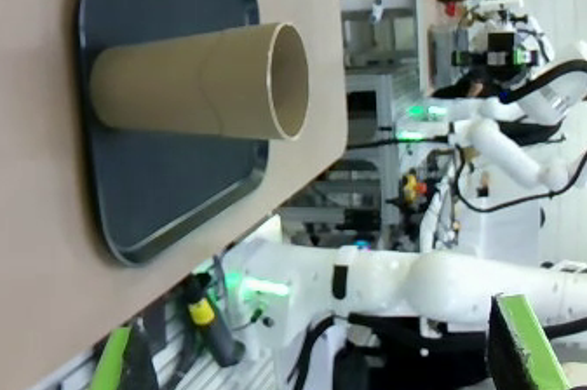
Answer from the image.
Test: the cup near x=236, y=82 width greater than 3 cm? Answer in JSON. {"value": true}
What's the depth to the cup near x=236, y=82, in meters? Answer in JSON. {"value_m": 0.422}
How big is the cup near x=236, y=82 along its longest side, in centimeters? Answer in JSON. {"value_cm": 17.1}
